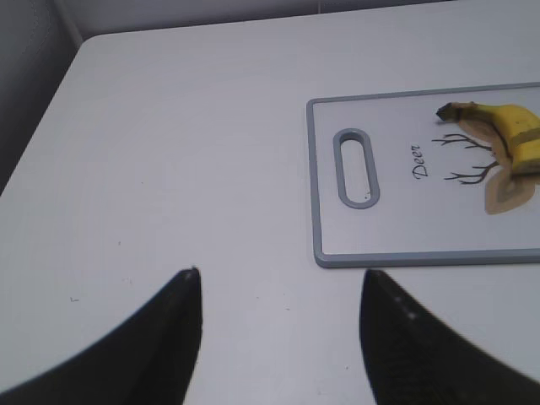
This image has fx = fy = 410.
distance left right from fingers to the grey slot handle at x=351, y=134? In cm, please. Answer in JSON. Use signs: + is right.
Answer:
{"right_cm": 8.4}
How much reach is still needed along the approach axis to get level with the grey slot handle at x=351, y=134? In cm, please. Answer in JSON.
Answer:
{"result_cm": 35.7}
